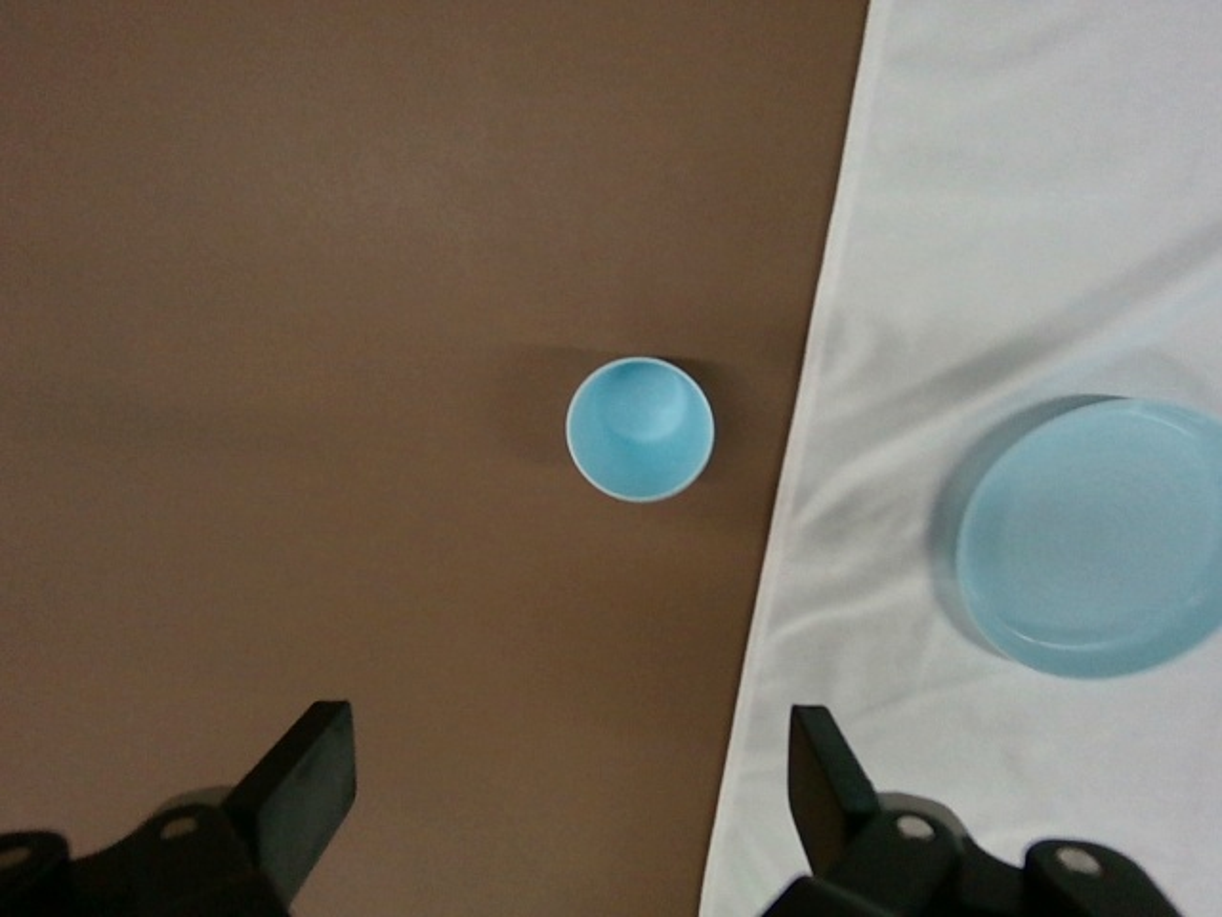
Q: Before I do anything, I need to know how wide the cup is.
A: Approximately 8.6 centimetres.
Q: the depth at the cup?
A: Approximately 46.3 centimetres.
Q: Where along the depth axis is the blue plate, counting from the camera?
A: Approximately 46.5 centimetres.
